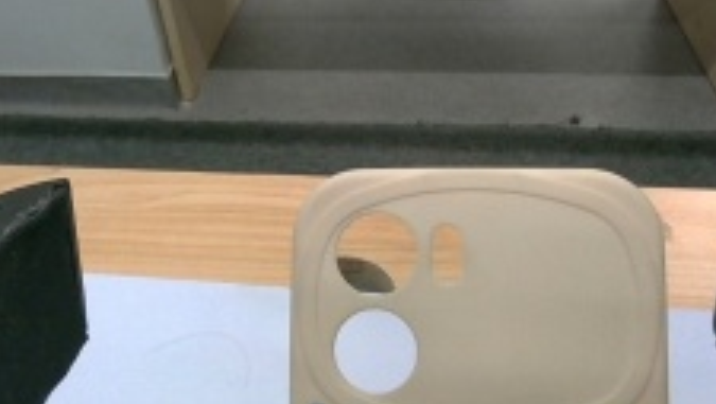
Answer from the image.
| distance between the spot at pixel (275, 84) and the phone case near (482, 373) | 58.3 inches |
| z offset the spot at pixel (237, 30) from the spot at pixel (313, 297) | 64.3 inches |
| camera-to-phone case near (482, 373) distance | 6.0 inches |
